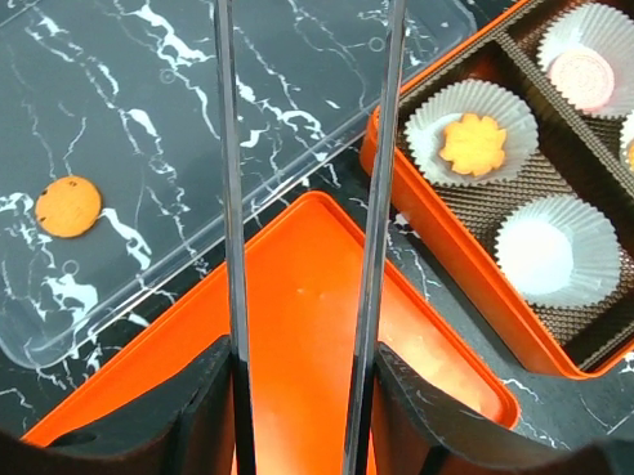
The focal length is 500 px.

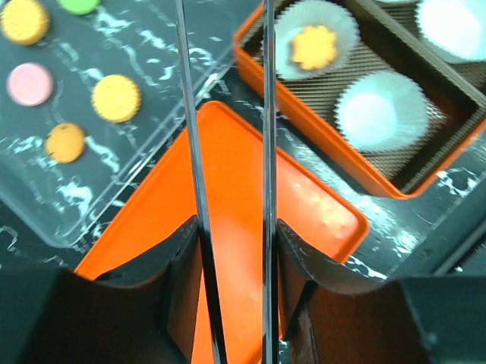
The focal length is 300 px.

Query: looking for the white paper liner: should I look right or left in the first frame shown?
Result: right
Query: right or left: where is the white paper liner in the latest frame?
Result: right
